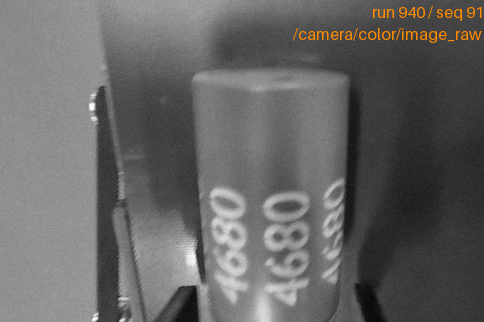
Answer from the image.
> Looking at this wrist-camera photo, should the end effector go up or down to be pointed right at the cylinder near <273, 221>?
up
